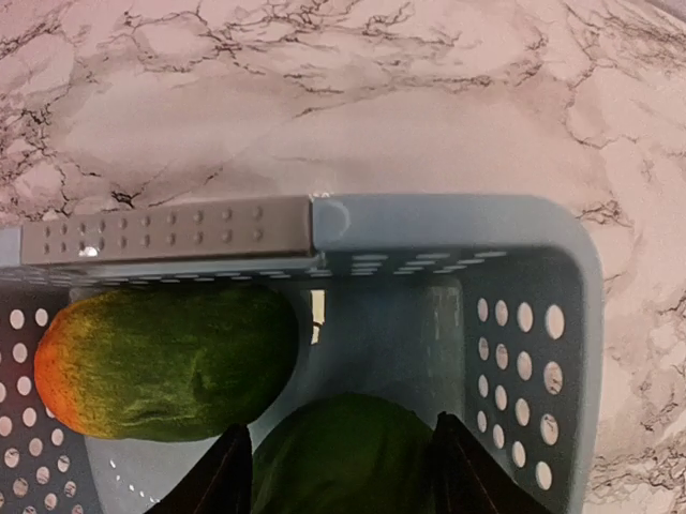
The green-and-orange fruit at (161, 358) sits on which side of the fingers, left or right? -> left
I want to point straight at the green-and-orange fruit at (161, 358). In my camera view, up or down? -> up
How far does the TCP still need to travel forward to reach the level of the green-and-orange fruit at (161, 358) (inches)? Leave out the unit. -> 0.6
